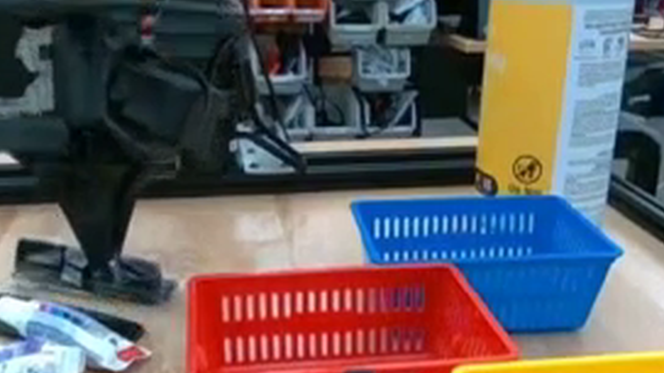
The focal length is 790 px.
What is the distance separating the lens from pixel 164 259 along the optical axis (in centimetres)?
62.8

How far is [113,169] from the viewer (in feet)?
1.63

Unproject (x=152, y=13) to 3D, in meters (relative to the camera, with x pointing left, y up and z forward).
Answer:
(0.106, 0.101, 0.469)

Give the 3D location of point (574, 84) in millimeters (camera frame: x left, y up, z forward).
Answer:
(-188, 78, 631)

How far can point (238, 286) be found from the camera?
0.45 meters

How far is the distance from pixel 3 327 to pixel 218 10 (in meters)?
0.25

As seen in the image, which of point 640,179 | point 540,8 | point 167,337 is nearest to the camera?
point 167,337

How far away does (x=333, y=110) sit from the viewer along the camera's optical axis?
253.6 cm

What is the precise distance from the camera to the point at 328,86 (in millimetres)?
2533

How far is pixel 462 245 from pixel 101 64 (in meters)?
0.29

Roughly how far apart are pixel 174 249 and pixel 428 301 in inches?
10.24

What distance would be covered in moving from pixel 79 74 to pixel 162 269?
0.20 metres

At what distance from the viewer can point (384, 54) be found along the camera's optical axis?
2.47 meters

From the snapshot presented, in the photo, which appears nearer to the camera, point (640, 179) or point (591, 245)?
point (591, 245)

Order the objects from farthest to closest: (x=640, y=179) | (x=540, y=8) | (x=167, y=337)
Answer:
1. (x=640, y=179)
2. (x=540, y=8)
3. (x=167, y=337)

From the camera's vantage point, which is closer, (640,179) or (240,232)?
(240,232)

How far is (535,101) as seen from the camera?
0.65 m

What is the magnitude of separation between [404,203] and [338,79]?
197.0 cm

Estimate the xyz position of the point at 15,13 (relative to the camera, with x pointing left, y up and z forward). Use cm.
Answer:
(17.1, 9.3, 42.5)

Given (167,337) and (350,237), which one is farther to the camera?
(350,237)

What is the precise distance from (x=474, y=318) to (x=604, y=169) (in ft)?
1.01

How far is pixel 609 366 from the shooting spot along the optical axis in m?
0.36

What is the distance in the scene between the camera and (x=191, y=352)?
37.7 centimetres
